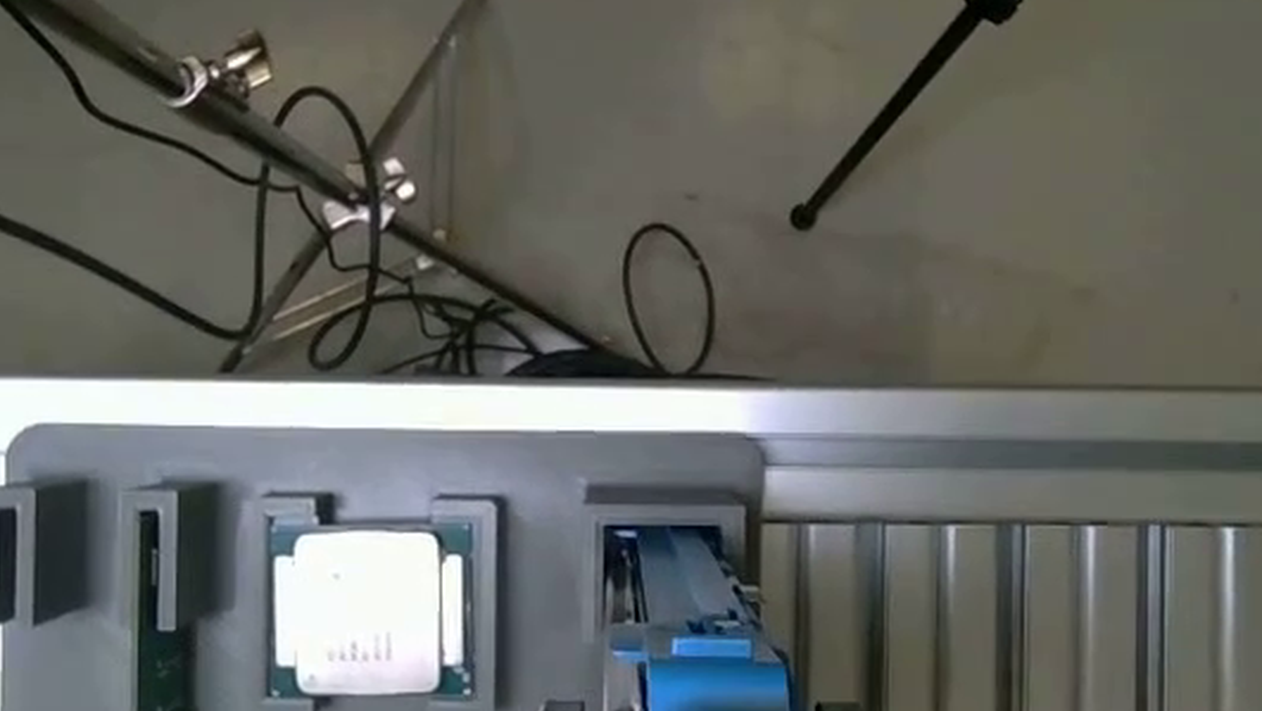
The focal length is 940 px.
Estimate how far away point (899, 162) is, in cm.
108.9
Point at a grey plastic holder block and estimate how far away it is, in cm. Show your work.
Position in the image: (32, 524)
Edges: (30, 483), (30, 624)
Size in the image = 624 − 483 = 141 px
Physical size ≈ 3.5 cm
Depth = focal length × physical size / size in the image = 940 × 3.5 / 141 = 23.3 cm
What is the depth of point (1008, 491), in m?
0.26
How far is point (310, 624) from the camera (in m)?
0.24
